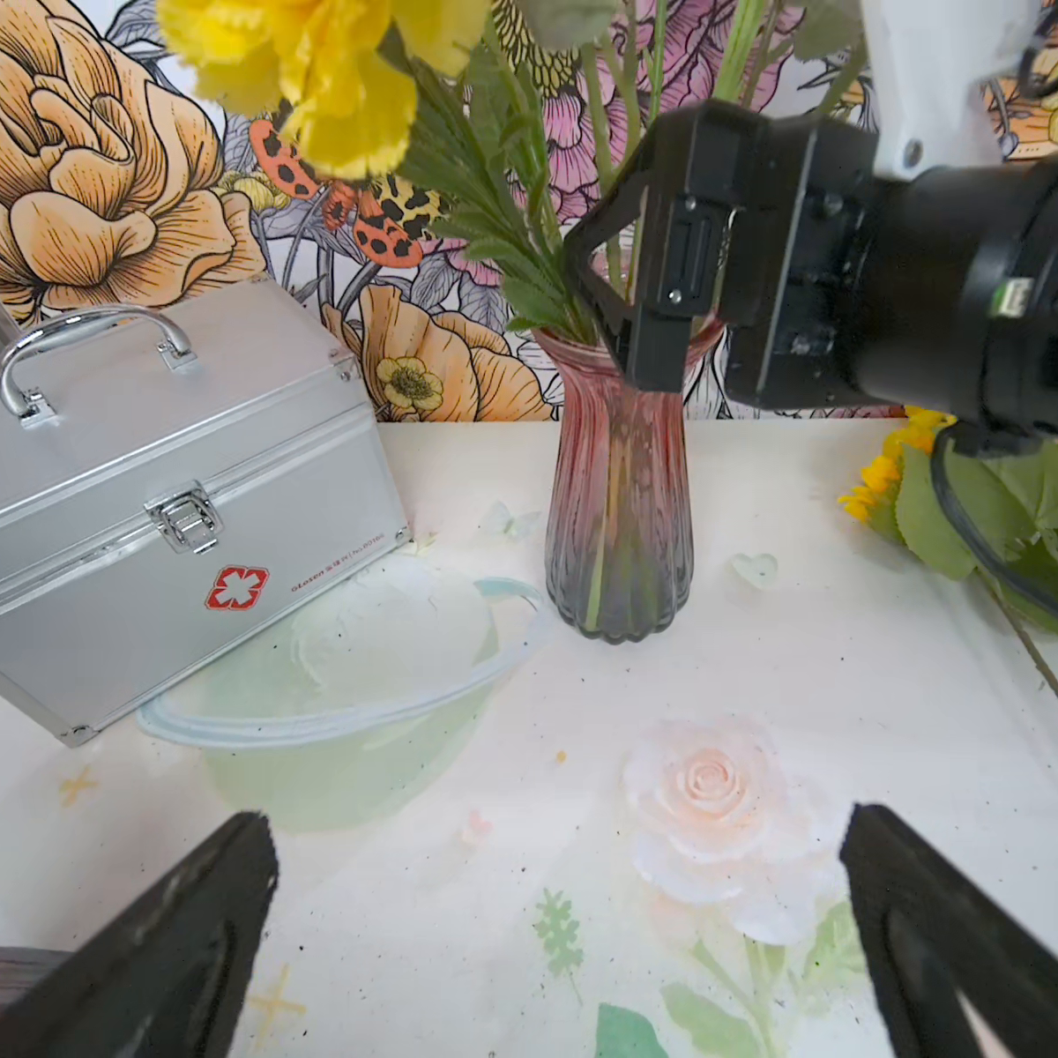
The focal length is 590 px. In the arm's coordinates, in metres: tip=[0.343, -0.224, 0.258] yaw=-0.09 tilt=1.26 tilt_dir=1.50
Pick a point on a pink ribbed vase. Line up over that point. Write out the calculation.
Pink ribbed vase: pixel (622, 514)
Spot straight below the gripper: (598, 1042)
Offset right in the picture ≈ 0.023 m
Offset up in the picture ≈ 0.203 m
Picture right, in the arm's axes = (cos(yaw), sin(yaw)) = (cos(-0.09), sin(-0.09)) = (0.996, -0.090)
Picture up, in the arm's axes = (-sin(yaw), cos(yaw)) = (0.090, 0.996)
Move = offset right * picture right + offset up * picture up = 0.023 * (0.996, -0.090) + 0.203 * (0.090, 0.996) = (0.041, 0.200) m
New position = tip + move = (0.343, -0.224) + (0.041, 0.200) = (0.384, -0.024) m
Distance to move = sqrt(0.041^2 + 0.200^2) = 0.204 m
Lined up already (within 0.02 m)? 0.204 >= 0.02, so no
